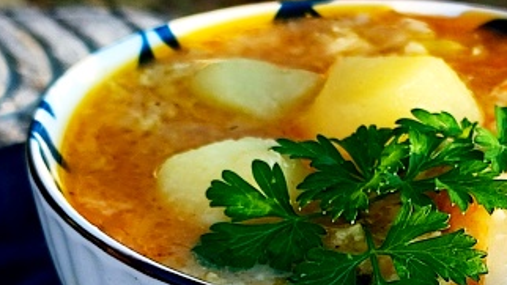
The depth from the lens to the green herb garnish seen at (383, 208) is 312 mm.
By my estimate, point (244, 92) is 342 mm from the camera.
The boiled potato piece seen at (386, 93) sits 328 mm from the camera.
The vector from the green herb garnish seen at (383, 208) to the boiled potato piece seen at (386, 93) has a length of 28 mm.
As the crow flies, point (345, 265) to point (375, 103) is 50 mm.
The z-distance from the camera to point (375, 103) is 328 mm.
